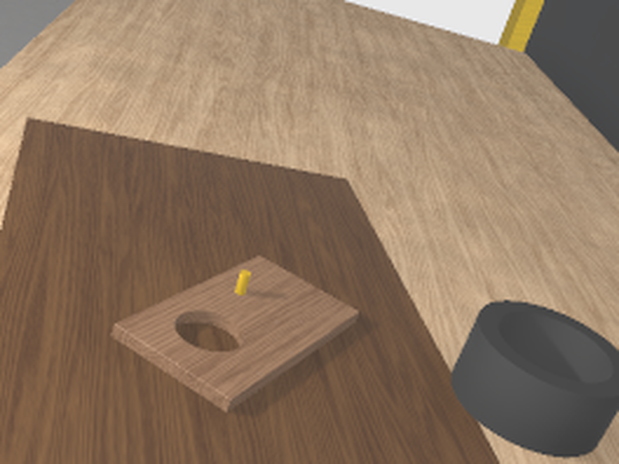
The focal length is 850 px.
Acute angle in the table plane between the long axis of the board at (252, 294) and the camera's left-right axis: 59 deg
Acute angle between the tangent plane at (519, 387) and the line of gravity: 0 deg
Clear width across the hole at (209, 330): 4 centimetres
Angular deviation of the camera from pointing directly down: 66 deg
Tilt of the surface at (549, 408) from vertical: 0 deg
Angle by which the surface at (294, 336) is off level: 1 deg
